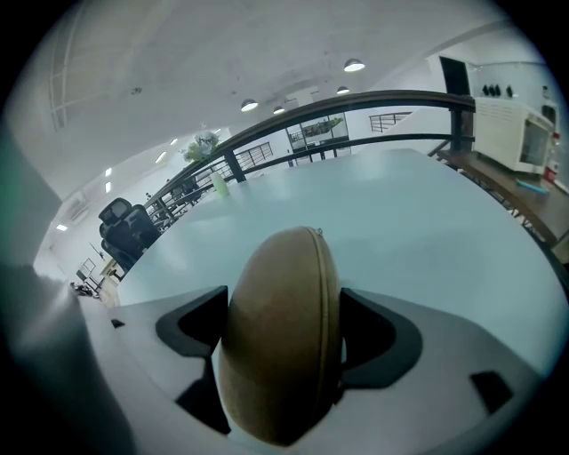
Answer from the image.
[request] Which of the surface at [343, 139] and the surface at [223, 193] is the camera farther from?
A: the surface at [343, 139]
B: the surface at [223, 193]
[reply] A
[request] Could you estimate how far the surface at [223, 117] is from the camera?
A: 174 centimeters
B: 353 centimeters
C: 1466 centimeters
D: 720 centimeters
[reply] B
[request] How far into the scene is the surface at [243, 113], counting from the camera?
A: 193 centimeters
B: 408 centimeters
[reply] B
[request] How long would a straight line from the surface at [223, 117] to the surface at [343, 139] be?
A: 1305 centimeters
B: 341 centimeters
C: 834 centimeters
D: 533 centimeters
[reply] D
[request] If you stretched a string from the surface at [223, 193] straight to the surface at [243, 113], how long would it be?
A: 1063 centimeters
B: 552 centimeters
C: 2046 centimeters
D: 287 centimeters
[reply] B
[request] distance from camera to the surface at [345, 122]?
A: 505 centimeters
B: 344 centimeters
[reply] A
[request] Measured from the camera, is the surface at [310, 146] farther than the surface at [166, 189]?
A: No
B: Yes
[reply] B
